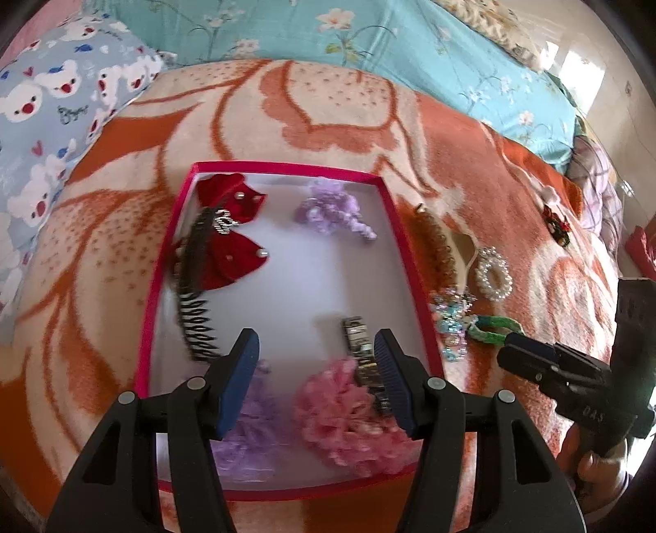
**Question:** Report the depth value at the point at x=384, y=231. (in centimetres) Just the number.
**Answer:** 25

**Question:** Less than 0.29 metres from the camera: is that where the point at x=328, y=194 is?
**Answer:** yep

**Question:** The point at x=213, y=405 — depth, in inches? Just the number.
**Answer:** 3

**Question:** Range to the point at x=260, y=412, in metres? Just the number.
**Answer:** 0.13

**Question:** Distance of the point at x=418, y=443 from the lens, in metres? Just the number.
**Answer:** 0.13

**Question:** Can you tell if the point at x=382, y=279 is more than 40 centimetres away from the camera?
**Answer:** nope

